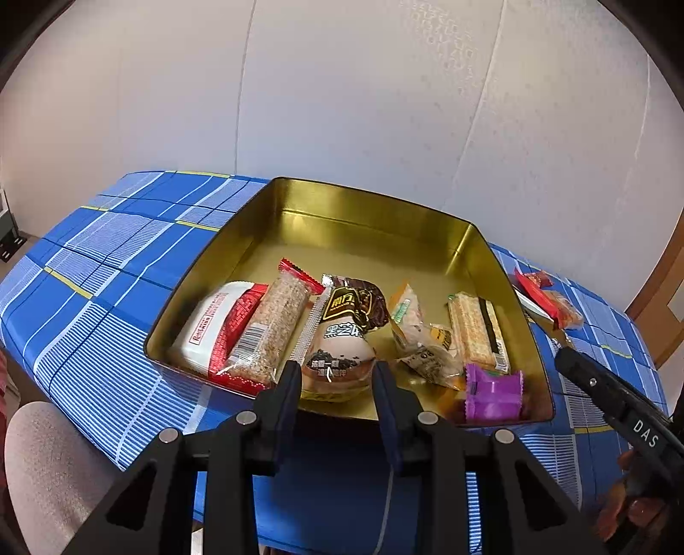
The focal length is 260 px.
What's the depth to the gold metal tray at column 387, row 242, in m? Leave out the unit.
0.330
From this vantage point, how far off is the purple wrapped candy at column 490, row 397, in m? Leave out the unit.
0.153
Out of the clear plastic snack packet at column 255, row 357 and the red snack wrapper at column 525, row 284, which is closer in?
clear plastic snack packet
